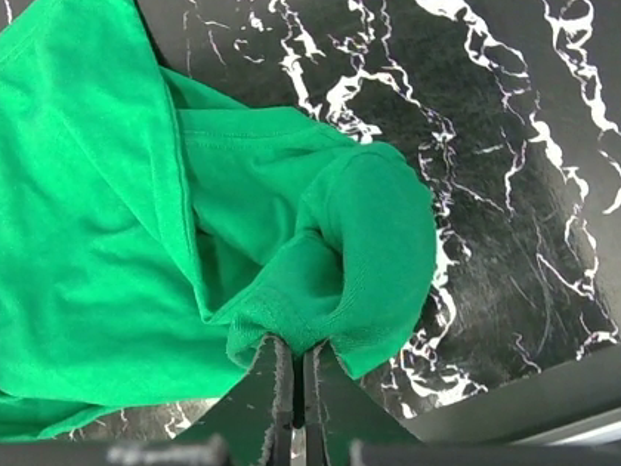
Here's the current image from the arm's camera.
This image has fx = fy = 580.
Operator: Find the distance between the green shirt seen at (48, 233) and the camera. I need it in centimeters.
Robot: 38.3 cm.
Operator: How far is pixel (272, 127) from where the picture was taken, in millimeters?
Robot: 357 mm.
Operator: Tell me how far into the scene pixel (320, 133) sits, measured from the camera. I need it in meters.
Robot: 0.351 m.
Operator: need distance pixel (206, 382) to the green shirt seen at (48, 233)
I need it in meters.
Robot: 0.151 m.
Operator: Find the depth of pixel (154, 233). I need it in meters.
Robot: 0.353 m.
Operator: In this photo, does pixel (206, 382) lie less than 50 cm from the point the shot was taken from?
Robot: Yes.
